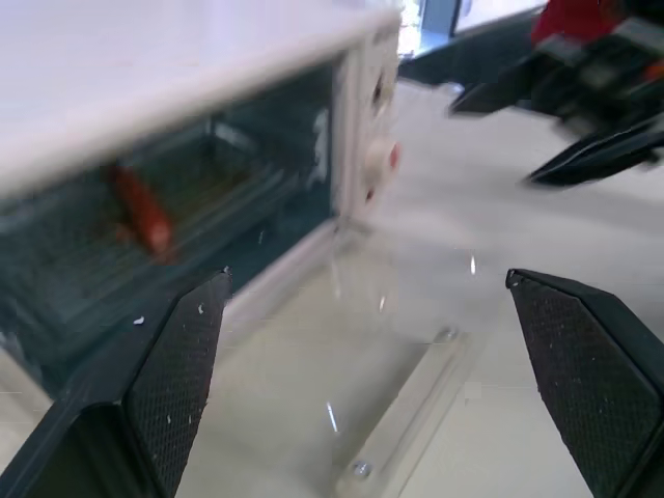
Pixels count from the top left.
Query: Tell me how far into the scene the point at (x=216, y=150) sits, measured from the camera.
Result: approximately 35.8 centimeters
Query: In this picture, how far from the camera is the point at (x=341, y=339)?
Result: approximately 29.4 centimeters
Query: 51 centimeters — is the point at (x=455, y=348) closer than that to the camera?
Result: yes
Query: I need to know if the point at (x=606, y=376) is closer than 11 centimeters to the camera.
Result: yes
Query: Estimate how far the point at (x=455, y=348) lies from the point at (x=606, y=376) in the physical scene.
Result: approximately 22.8 centimeters
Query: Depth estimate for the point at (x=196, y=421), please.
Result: approximately 8.0 centimeters
